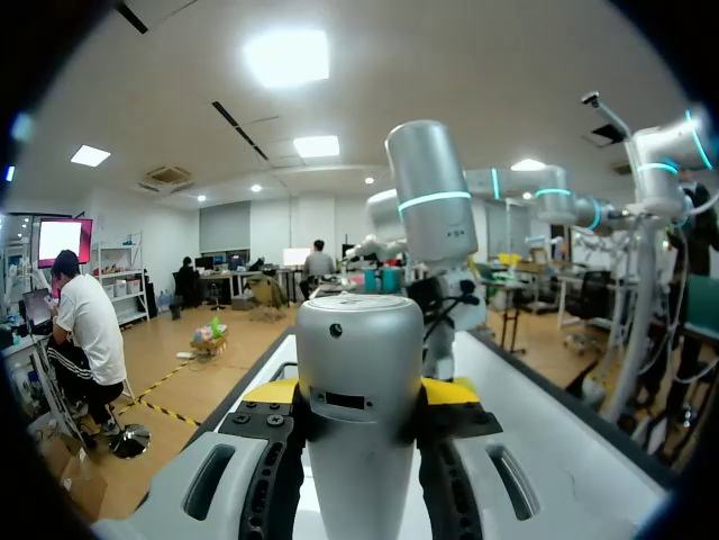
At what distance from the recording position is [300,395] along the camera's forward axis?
0.281 feet

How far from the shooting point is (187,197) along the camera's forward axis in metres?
3.875

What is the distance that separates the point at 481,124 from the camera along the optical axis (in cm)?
223.1

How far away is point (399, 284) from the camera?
185.6cm

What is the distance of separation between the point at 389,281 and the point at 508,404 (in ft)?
4.699

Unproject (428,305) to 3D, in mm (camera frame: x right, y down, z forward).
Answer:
(77, 33, 284)

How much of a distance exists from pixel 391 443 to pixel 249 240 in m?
5.645

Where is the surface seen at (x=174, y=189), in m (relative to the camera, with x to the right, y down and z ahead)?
(-3.808, -1.775, 3.369)

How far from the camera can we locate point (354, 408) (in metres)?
0.072

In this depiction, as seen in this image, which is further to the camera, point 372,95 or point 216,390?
point 372,95

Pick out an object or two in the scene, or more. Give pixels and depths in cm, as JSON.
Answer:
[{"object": "probe", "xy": [360, 405], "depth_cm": 7.2}]

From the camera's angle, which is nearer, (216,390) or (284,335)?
(284,335)

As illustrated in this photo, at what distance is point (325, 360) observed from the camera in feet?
0.245

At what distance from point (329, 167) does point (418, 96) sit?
7.390ft

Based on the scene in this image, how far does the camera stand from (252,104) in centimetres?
173.0

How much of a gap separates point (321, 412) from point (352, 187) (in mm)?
5212

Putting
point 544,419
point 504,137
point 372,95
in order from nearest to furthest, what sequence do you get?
point 544,419 < point 372,95 < point 504,137

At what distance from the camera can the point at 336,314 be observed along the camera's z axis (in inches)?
2.94
